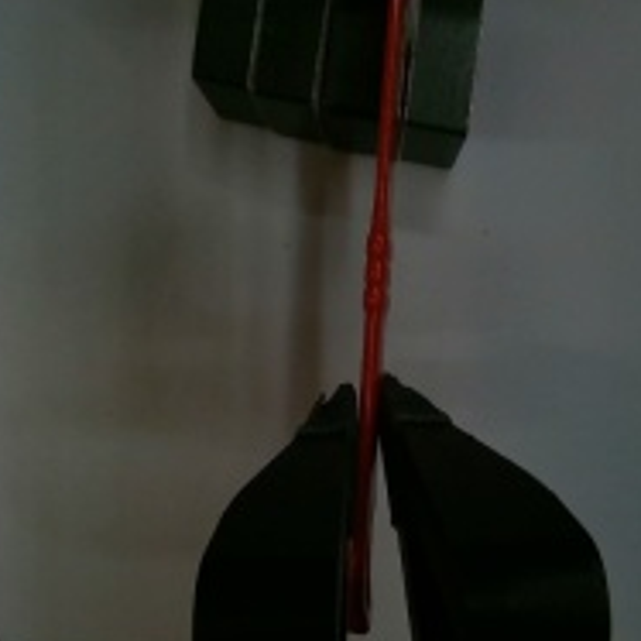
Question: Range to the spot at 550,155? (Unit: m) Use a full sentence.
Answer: The range from the camera to the spot at 550,155 is 0.209m.

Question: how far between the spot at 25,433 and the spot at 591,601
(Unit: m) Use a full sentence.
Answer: Measured point to point, the spot at 25,433 and the spot at 591,601 are 0.233m apart.

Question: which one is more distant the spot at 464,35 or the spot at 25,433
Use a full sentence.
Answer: Of the pair the spot at 464,35 and the spot at 25,433, the one farther out is the spot at 25,433.

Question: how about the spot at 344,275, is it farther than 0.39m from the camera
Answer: no

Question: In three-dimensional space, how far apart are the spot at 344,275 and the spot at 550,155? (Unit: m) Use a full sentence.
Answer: As the crow flies, the spot at 344,275 to the spot at 550,155 is 0.088m.

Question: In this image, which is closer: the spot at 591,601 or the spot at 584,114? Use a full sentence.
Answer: In the comparison between the spot at 591,601 and the spot at 584,114, the closer to the camera is the spot at 591,601.

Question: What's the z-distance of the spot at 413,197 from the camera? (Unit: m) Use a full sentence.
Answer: Along the camera's viewing axis, the spot at 413,197 is 0.215m out.

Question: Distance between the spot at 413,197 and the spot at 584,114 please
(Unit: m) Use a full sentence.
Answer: Measured point to point, the spot at 413,197 and the spot at 584,114 are 0.070m apart.

